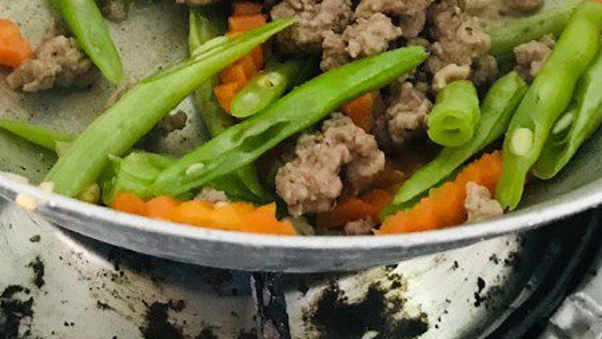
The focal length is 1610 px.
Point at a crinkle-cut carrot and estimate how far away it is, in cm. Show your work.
Position in the image: (207, 214)
Endpoints: (112, 202), (292, 226)
Size in pixels = sqrt((292 - 112)^2 + (226 - 202)^2) = 182 px
Physical size: about 4.1 cm
Distance from the camera = focal length * physical size / size in pixels = 1610 * 4.1 / 182 = 36.3 cm
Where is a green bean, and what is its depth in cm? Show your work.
Position in the image: (284, 119)
Endpoints: (154, 191), (418, 47)
Size in pixels = sqrt((418 - 154)^2 + (191 - 47)^2) = 301 px
Physical size: about 7.3 cm
Distance from the camera = focal length * physical size / size in pixels = 1610 * 7.3 / 301 = 39.0 cm
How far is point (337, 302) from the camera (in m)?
0.392
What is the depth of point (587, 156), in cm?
39.4
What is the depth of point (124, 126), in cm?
38.7
